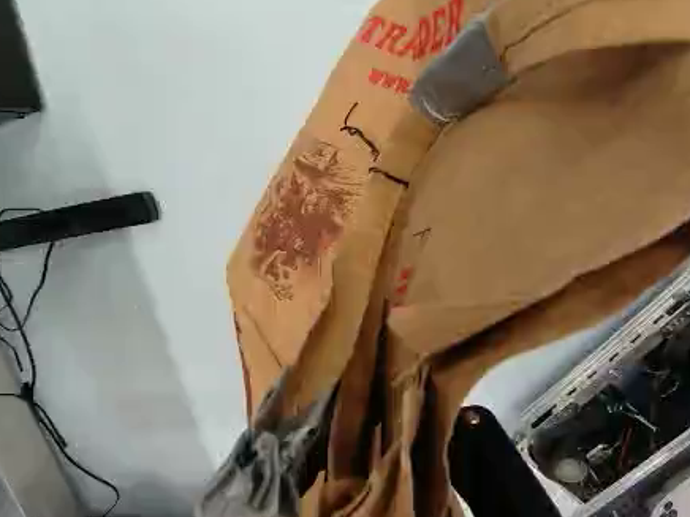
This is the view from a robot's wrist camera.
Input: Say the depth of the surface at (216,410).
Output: about 38.9 inches
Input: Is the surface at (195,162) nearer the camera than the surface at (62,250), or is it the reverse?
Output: the surface at (195,162)
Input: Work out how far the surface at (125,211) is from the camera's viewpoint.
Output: about 33.1 inches
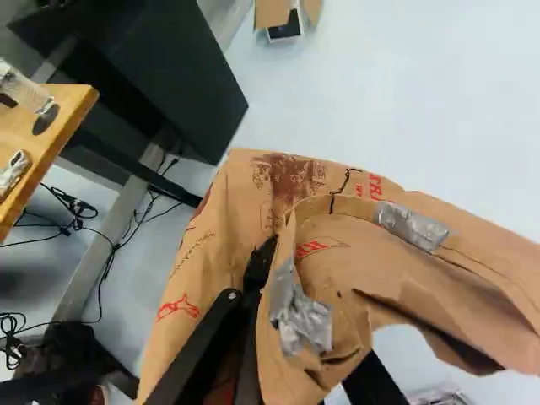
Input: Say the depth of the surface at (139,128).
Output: about 42.7 inches
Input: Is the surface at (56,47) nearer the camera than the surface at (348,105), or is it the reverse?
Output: the surface at (56,47)
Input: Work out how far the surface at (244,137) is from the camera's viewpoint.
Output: about 47.7 inches
